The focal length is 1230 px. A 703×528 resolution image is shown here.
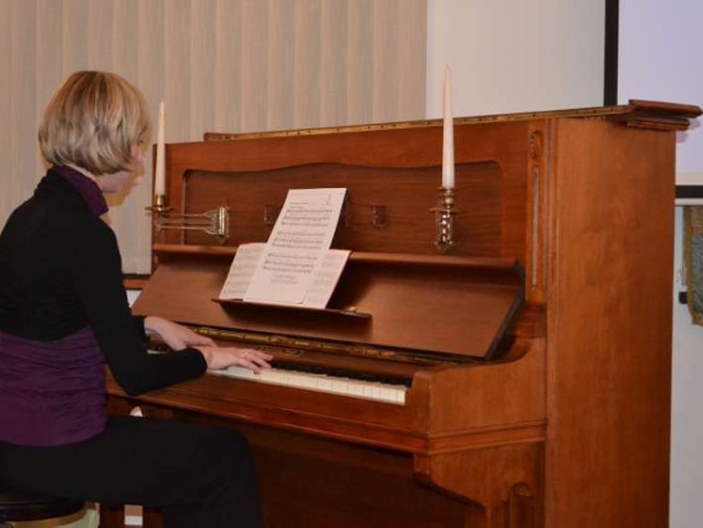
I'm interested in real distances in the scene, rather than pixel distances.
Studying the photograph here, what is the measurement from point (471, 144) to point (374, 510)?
100 cm

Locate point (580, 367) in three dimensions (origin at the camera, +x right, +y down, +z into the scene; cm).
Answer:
(49, 22, 260)

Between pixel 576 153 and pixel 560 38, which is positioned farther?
pixel 560 38

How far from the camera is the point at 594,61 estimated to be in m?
4.43

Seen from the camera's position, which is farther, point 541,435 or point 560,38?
point 560,38

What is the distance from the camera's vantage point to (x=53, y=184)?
2514 millimetres

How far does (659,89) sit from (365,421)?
1.86m

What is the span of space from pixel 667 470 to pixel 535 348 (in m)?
0.54

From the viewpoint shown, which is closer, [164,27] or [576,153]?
[576,153]

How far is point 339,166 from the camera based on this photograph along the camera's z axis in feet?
9.96

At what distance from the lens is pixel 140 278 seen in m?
4.26

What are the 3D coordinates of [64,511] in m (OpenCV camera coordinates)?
(-0.58, 0.50, 2.48)

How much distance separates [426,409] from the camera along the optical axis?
2.36 m

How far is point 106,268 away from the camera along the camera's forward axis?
7.90 ft

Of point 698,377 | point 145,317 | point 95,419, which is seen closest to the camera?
point 95,419

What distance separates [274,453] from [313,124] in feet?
4.81

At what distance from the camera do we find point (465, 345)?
2.60 m

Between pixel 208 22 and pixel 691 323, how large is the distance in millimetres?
1937

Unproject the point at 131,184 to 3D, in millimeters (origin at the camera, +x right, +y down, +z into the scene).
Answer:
(-761, -274, 4236)

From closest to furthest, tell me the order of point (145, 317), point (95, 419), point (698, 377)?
point (95, 419), point (145, 317), point (698, 377)

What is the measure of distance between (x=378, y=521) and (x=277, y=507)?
388 mm

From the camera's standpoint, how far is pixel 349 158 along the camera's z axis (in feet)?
9.75

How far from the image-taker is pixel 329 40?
4.43m
